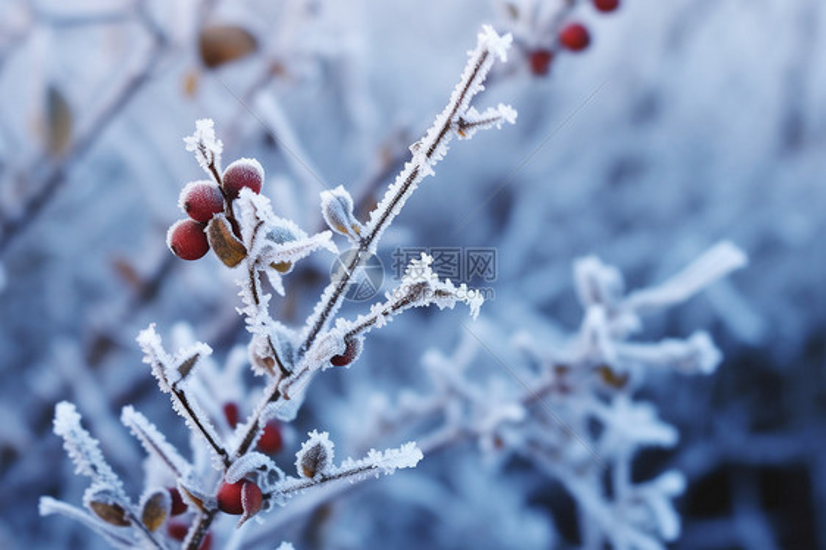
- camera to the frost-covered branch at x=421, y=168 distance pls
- About 7.6 in
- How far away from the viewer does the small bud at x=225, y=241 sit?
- About 7.8 in
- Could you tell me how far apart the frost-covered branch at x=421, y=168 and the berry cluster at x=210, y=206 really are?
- About 1.7 in
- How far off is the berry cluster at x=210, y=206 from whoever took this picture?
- About 7.8 in
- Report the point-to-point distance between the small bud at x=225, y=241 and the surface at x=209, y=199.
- About 0.4 in
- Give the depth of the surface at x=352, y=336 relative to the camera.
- About 7.8 in
